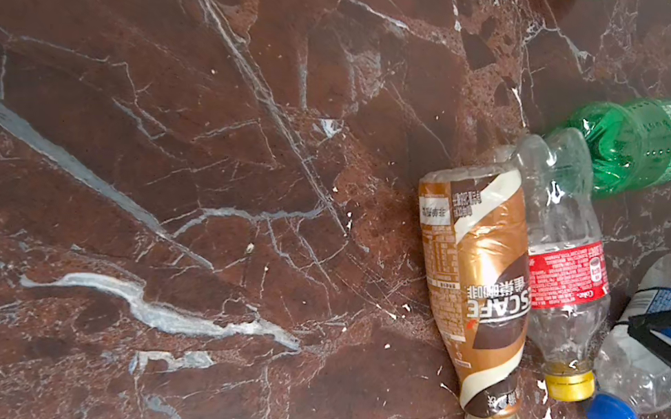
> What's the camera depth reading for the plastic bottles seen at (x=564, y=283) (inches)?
10.4
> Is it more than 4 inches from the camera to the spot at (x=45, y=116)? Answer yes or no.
yes
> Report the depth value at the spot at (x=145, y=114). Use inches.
9.1
